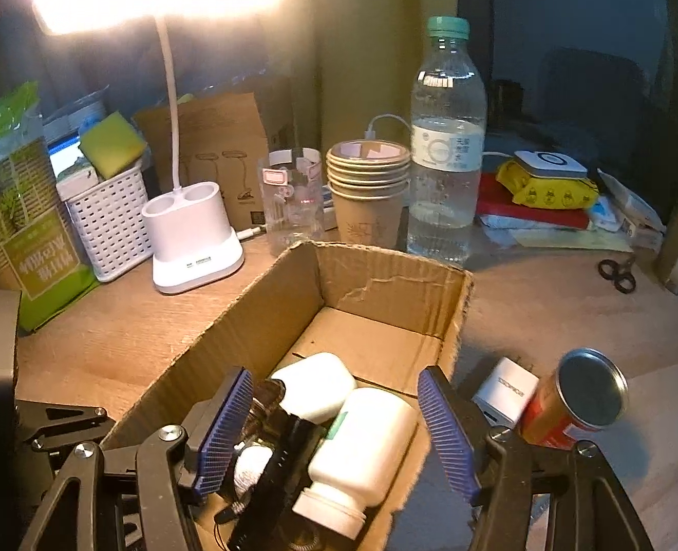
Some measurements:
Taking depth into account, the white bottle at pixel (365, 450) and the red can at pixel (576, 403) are 11.4 cm apart.
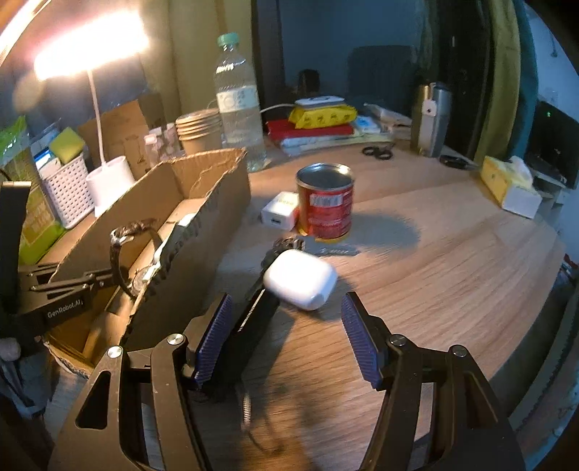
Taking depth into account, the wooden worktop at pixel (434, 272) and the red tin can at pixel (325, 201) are 12.5 cm apart.
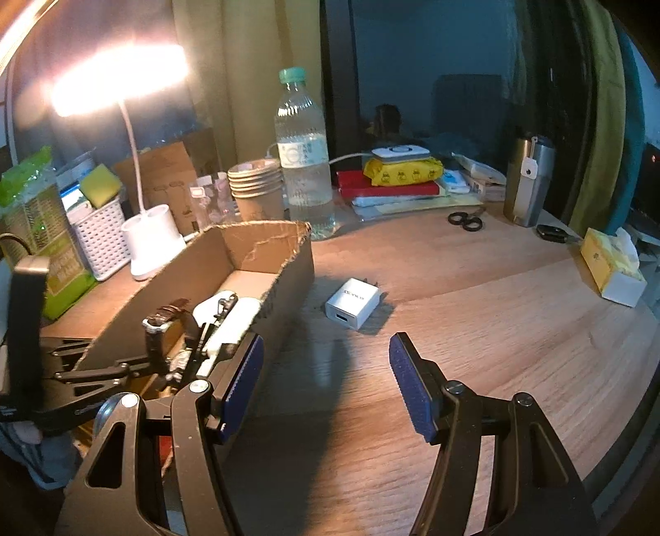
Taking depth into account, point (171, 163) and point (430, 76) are 63.0 cm apart.
